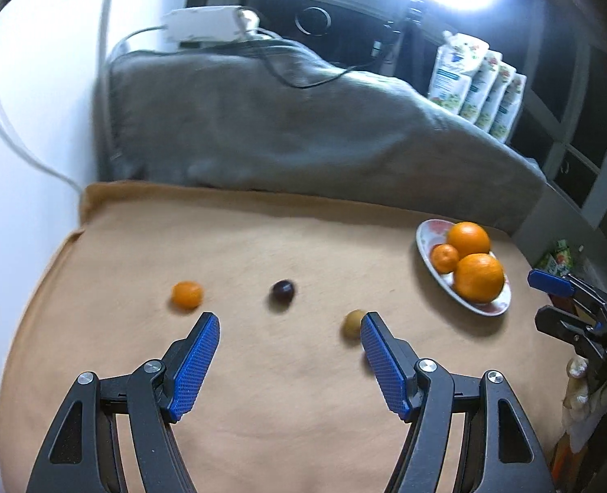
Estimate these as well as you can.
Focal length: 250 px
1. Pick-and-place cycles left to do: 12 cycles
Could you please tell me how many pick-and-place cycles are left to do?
12 cycles
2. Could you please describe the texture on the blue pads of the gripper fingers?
Ridged, with small raised bumps
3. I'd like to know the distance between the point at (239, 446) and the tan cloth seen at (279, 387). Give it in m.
0.058
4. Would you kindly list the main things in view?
Gripper fingers, oranges, a plate, small round items, pouches, grey cloth, cables
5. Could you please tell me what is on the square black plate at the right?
The plate is oval and whitish; it holds orange fruits
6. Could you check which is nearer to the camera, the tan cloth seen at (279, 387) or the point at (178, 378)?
point at (178, 378)
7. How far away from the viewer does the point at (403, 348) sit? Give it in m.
0.086
